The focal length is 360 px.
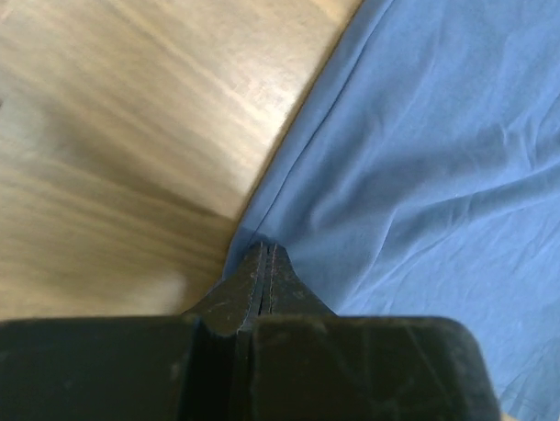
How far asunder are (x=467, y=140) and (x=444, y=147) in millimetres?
15

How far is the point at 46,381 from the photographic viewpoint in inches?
1.19

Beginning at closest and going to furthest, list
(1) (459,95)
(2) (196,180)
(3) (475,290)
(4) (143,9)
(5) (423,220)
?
(4) (143,9)
(2) (196,180)
(1) (459,95)
(5) (423,220)
(3) (475,290)

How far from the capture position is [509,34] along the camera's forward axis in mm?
160

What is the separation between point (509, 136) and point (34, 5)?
0.20 m

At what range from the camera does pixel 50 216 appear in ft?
0.37

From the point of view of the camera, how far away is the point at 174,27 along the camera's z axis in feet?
0.35

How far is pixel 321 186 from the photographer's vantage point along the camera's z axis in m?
0.15

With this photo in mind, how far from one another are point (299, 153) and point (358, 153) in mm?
26

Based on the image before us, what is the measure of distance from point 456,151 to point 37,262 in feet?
0.60

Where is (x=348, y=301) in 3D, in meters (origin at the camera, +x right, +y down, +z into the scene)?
(0.034, 0.045, 0.180)

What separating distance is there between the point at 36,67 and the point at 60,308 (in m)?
0.08

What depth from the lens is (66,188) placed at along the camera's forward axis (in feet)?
0.37

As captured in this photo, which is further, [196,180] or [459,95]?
[459,95]

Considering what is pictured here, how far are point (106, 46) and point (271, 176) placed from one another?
0.223ft

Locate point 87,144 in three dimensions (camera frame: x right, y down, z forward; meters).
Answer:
(-0.059, -0.020, 0.110)

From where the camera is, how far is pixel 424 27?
0.14 meters

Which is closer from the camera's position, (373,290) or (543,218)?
(373,290)

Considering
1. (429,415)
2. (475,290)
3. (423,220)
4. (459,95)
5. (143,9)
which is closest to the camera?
(429,415)

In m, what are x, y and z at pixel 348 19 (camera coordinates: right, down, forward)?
(0.025, -0.068, 0.128)

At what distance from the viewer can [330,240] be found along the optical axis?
0.16 m

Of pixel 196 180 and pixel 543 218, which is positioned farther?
pixel 543 218

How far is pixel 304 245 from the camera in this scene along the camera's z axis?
6.12 inches
